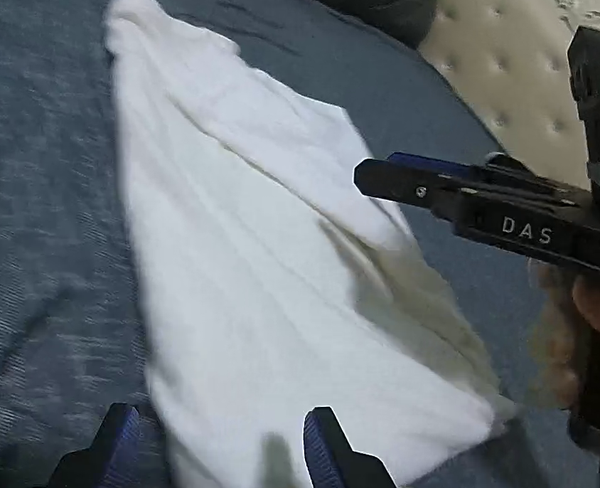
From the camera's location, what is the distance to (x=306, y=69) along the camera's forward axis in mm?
511

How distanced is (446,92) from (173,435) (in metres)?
0.973

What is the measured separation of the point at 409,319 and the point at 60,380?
0.684ft

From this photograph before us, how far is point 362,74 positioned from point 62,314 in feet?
2.021

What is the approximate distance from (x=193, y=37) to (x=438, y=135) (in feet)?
1.601

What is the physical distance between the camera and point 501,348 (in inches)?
14.66

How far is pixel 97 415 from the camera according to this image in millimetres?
143

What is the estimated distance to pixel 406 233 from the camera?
350 mm

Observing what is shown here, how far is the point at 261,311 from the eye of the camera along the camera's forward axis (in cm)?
19.6

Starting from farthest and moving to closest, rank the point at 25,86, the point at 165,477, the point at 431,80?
the point at 431,80
the point at 25,86
the point at 165,477

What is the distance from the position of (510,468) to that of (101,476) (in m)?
0.310

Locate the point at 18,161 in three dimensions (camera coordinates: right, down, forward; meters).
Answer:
(-0.131, -0.044, 0.179)

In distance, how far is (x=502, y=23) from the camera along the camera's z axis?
875mm

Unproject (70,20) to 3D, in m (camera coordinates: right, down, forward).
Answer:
(-0.171, -0.186, 0.287)

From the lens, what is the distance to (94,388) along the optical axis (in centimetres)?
14.8

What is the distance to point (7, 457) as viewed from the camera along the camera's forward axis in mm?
111

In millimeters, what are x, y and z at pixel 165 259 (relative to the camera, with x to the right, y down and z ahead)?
(-57, 6, 182)

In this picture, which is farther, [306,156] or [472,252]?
[472,252]

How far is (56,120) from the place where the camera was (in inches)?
8.32

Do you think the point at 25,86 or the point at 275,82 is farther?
the point at 275,82

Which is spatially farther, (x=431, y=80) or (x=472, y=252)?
(x=431, y=80)

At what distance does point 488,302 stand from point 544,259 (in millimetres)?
271

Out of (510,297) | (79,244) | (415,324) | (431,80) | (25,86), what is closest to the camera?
(79,244)
